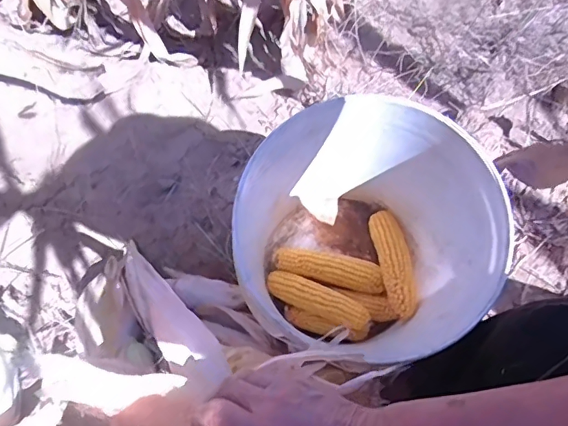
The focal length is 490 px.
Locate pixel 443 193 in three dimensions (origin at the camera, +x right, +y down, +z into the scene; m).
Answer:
(0.223, -0.028, 0.685)

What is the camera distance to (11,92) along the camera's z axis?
1.297 meters

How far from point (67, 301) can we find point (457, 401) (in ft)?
2.659

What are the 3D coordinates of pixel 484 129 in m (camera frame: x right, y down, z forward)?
(0.457, -0.191, 1.115)

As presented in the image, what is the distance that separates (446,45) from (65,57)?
1050 millimetres

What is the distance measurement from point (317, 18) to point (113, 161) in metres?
0.591

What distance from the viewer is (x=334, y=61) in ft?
4.268

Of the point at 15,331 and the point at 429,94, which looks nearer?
the point at 15,331

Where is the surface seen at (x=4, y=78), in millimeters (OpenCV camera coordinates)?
(-742, -357, 1301)

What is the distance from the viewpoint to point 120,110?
1204 millimetres

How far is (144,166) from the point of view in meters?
1.067

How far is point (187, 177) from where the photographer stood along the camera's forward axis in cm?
102.1

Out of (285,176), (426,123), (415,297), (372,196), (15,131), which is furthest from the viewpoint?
(15,131)

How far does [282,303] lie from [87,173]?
1.748ft

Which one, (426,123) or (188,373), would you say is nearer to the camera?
(188,373)

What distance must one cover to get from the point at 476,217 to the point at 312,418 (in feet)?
1.228

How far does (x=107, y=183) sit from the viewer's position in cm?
102.2

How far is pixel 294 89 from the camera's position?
4.012 feet

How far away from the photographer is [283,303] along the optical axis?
840 mm

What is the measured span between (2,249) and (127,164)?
0.309 meters

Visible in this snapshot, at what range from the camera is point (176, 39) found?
1.448 metres

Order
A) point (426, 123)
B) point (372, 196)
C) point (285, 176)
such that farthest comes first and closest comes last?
point (372, 196)
point (285, 176)
point (426, 123)
